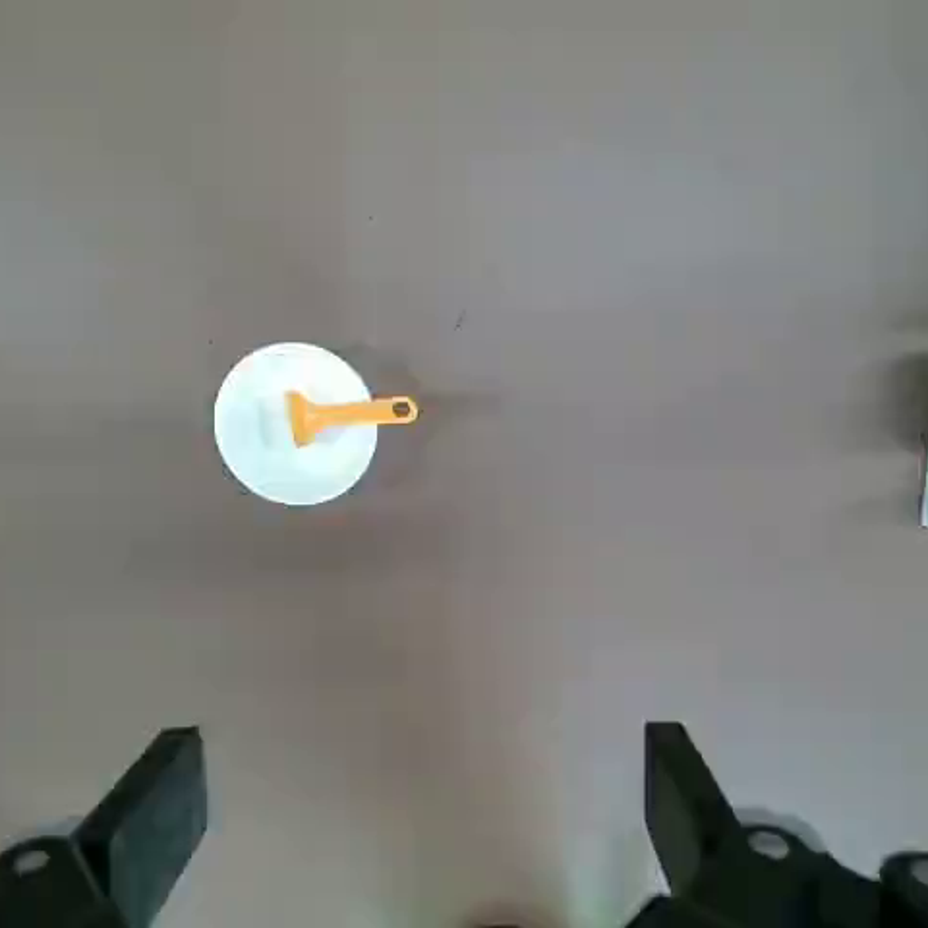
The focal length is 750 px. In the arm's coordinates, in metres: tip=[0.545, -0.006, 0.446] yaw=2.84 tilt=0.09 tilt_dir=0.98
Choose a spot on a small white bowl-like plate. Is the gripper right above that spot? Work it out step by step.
Small white bowl-like plate: at (290, 474)
Going straight down, the gripper lands at: (477, 425)
Gap right in the image ~ -0.143 m
Gap up in the image ~ -0.034 m
Image right, in the arm's axes = (cos(yaw), sin(yaw)) = (cos(2.84), sin(2.84)) = (-0.955, 0.297)
Image up, in the arm's axes = (-sin(yaw), cos(yaw)) = (-0.297, -0.955)
Move = gap right * image right + gap up * image up = -0.143 * (-0.955, 0.297) + (-0.034) * (-0.297, -0.955) = (0.147, -0.010) m
New position = tip + move = (0.545, -0.006) + (0.147, -0.010) = (0.692, -0.016) m
Length of the move = sqrt(0.147**2 + (-0.010)**2) = 0.147 m
Lined up (within 0.02 m)? 0.147 >= 0.02, so no
